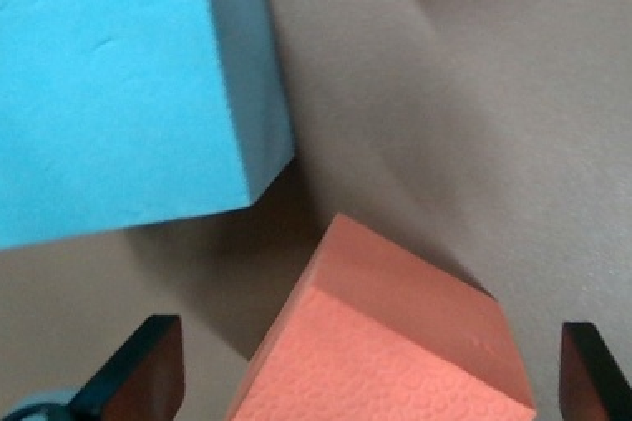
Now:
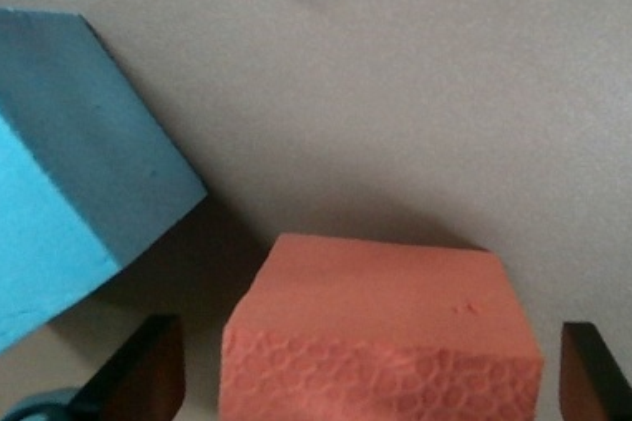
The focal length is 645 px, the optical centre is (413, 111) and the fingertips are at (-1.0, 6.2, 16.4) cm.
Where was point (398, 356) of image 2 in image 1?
[430, 364]
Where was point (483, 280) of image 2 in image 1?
[493, 325]
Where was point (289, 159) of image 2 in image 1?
[370, 157]
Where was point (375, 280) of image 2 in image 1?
[411, 290]
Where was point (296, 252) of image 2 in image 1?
[351, 235]
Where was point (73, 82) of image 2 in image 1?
[249, 29]
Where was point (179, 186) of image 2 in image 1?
[283, 144]
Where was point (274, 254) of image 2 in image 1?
[333, 228]
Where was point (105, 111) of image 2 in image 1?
[259, 62]
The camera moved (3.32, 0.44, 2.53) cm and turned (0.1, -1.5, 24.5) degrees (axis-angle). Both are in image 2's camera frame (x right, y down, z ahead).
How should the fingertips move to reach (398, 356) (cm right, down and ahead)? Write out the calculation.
In image 1: (430, 364)
Lens distortion: small
Corrected for the turn = (430, 364) rotated by (-0.1, 1.5, -24.5) degrees = (551, 333)
Shift in x = 551 − 398 = 153 px
Pixels from centre = 551 − 413 = 138 px
Depth = (focal length × move right − pixels from centre × move ahead) ÷ shift = (645 × 3.32 − 138 × 2.53) ÷ 153 = (2141.4 − 349.14) ÷ 153 = 1792.26 ÷ 153 = 11.7 cm
Right of the camera = (x − centre x) × depth ÷ focal length = (398 − 413) × 11.7 ÷ 645 = -0.3 cm
Down from the camera = (y − centre y) × depth ÷ focal length = (356 − 111) × 11.7 ÷ 645 = 4.4 cm
Offset = (right, down, depth) − fingertips = (-0.3, 4.4, 11.7) − (-1.0, 6.2, 16.4) = (0.7, -1.8, -4.7) cm
Between the fingers? no
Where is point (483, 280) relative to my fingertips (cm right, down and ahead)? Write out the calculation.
In image 1: (493, 325)
Lens distortion: small
Corrected for the turn = (493, 325) rotated by (-0.1, 1.5, -24.5) degrees = (592, 271)
Shift in x = 592 − 483 = 109 px
Pixels from centre = 592 − 413 = 179 px
Depth = (focal length × move right − pixels from centre × move ahead) ÷ shift = (645 × 3.32 − 179 × 2.53) ÷ 109 = (2141.4 − 452.87) ÷ 109 = 1688.53 ÷ 109 = 15.5 cm
Right of the camera = (x − centre x) × depth ÷ focal length = (483 − 413) × 15.5 ÷ 645 = 1.7 cm
Down from the camera = (y − centre y) × depth ÷ focal length = (280 − 111) × 15.5 ÷ 645 = 4.1 cm
Offset = (right, down, depth) − fingertips = (1.7, 4.1, 15.5) − (-1.0, 6.2, 16.4) = (2.7, -2.1, -0.9) cm
Between the fingers? no
